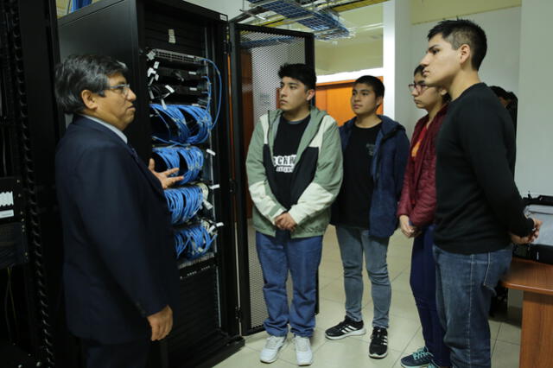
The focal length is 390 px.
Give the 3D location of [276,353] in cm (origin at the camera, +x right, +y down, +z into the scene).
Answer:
(0, 97, 224)

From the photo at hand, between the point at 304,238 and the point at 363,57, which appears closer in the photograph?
the point at 304,238

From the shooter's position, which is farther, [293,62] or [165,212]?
[293,62]

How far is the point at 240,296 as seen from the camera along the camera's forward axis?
2393mm

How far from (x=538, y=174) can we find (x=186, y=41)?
7.86 feet

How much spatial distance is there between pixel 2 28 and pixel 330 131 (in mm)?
1491

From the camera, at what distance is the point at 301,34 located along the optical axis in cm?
250

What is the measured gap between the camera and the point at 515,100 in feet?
10.8

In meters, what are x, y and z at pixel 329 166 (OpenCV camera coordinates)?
(0.28, -0.09, 2.10)

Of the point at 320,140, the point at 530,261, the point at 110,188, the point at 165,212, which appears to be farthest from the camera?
the point at 320,140

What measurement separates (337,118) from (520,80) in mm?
4263

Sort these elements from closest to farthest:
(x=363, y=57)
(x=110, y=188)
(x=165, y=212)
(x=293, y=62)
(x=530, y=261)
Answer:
(x=110, y=188) → (x=165, y=212) → (x=530, y=261) → (x=293, y=62) → (x=363, y=57)

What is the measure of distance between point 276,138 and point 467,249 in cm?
118

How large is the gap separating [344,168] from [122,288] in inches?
57.7

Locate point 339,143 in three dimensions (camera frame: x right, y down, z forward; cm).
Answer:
(35, -22, 218)

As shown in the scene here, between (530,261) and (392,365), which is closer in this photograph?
(530,261)

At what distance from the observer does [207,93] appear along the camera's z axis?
2.12 meters

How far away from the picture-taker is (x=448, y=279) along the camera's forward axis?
1454mm

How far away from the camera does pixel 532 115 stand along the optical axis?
2594 mm

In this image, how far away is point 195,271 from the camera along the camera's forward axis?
2105 millimetres

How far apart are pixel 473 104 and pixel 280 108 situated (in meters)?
1.16

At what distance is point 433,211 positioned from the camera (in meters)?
1.83

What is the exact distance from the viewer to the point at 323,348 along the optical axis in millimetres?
2346
